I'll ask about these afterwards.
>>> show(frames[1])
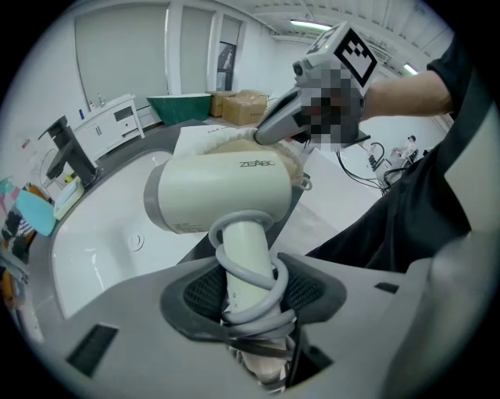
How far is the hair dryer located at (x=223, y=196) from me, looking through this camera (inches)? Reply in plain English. Roughly 3.2 in from the viewpoint.
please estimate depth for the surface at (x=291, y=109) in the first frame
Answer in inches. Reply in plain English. 4.3 in or so.
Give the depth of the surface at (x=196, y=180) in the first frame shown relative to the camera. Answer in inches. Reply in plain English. 3.1 in, roughly.
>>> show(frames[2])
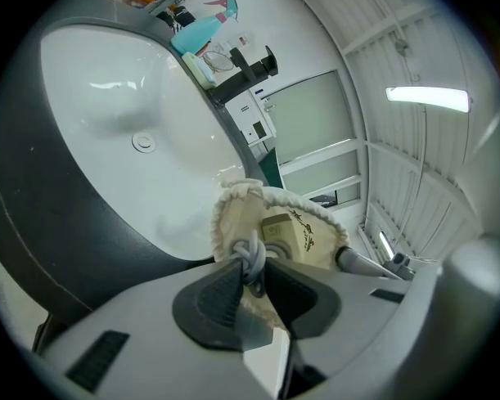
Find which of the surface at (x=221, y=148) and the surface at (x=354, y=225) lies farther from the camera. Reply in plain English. The more distant is the surface at (x=354, y=225).
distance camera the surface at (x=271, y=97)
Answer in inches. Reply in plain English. It's about 78.9 in away.
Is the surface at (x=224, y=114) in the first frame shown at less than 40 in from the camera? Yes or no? no
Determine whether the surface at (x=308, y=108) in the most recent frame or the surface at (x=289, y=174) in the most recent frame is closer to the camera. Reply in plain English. The nearer one is the surface at (x=308, y=108) in the most recent frame.
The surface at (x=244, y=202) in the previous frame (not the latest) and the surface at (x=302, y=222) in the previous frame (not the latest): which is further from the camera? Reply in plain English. The more distant is the surface at (x=302, y=222) in the previous frame (not the latest).
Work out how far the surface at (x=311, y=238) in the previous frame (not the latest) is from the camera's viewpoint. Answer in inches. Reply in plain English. Looks like 39.3 in.
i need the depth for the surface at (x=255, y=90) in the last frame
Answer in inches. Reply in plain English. It's roughly 74.6 in from the lens.
